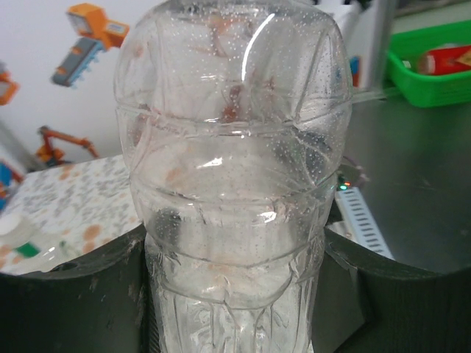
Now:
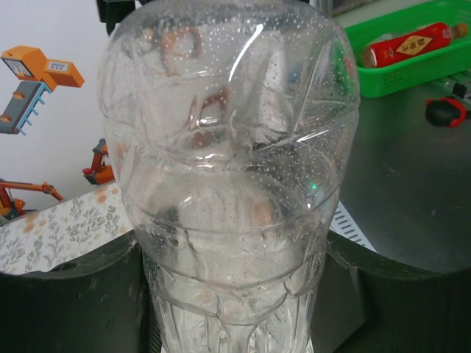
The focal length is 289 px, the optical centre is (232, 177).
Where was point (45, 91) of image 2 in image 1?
[100, 50]
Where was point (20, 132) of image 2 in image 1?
[72, 85]
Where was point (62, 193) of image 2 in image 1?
[98, 150]
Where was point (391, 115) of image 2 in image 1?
[438, 128]
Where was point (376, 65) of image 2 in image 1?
[432, 73]
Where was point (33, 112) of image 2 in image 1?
[86, 68]
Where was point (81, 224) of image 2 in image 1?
[110, 181]
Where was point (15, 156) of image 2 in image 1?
[63, 108]
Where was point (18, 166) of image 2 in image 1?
[64, 118]
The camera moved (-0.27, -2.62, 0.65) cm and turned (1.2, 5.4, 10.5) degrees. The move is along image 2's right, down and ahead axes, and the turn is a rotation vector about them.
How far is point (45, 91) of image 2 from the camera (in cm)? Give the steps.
Match in image 1: (100, 50)
Lens distortion: small
Corrected for the turn = (100, 50) rotated by (-1.2, -5.4, -10.5) degrees = (45, 80)
Shift in y = 80 − 91 = -11 px
Pixels from centre = 80 − 177 = -97 px
Depth = (focal length × move down − pixels from centre × move ahead) ÷ shift = (289 × (-2.62) − (-97) × 0.65) ÷ (-11) = (-757.18 − (-63.05)) ÷ (-11) = -694.13 ÷ (-11) = 63.1 cm
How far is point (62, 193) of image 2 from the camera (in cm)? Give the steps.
Match in image 1: (98, 150)
Lens distortion: small
Corrected for the turn = (98, 150) rotated by (-1.2, -5.4, -10.5) degrees = (61, 184)
Shift in y = 184 − 193 = -9 px, too small to triangulate
Depth by eye ≈ 83.2 cm
